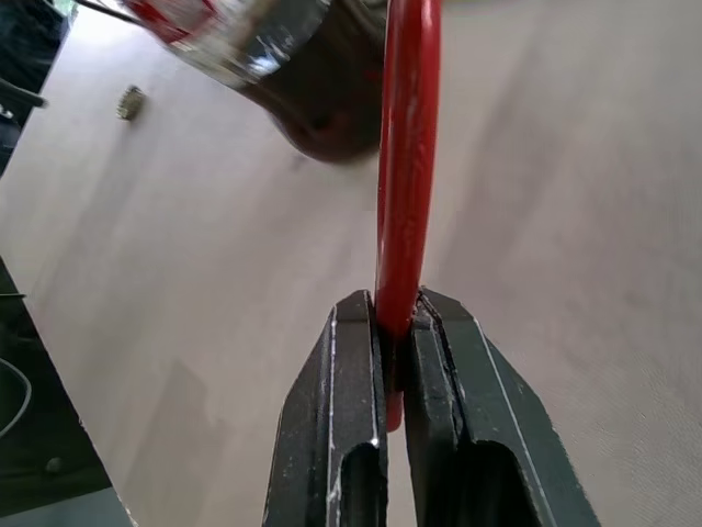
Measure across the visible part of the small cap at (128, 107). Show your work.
Real size ≈ 2.9 cm
Edge pixels: (121, 119), (141, 89)
Size in the image = √((141 − 121)² + (119 − 89)²) = 36 px
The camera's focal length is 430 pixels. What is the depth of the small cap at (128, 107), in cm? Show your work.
Depth = focal length × real size / size in the image = 430 × 2.9 / 36 = 34.6 cm
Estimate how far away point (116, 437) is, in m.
0.220
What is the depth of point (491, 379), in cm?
6.5
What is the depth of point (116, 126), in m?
0.347
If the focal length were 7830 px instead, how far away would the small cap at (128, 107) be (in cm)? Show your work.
Depth = focal length × real size / size in the image = 7830 × 2.9 / 36 = 630.8 cm
